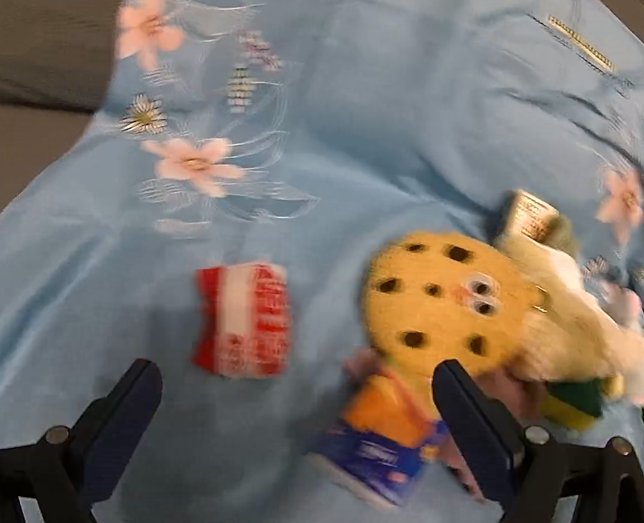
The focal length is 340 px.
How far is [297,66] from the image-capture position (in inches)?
11.99

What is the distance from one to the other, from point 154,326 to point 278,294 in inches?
3.08

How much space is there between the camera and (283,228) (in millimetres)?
273

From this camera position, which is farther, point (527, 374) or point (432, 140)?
point (432, 140)

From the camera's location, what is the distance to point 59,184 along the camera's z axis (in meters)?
0.23

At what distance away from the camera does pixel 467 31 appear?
257mm

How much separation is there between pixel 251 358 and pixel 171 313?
6.7cm

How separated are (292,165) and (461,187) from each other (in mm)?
182

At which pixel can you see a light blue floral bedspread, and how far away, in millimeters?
[355, 87], 304 millimeters

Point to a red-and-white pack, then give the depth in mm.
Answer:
(244, 321), 168 mm

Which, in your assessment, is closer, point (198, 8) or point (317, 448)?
point (317, 448)

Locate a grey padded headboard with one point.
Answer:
(20, 48)

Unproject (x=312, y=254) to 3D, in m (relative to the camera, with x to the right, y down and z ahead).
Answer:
(-0.007, -0.005, 0.258)

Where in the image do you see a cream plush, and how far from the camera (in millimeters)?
(578, 327), 189 millimeters

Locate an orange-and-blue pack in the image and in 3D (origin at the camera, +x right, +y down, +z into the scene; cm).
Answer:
(383,439), at (3.0, 8.2, 14.3)

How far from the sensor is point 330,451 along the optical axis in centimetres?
13.6

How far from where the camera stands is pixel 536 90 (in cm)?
27.2

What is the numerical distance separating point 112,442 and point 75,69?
0.43 m

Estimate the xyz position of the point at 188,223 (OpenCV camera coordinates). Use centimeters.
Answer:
(-10.3, -3.0, 24.9)

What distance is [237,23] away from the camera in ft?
0.92

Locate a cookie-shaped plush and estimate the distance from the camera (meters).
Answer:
(445, 305), 0.207 meters

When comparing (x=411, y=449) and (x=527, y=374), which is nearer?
(x=411, y=449)

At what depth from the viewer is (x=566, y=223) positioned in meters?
0.29
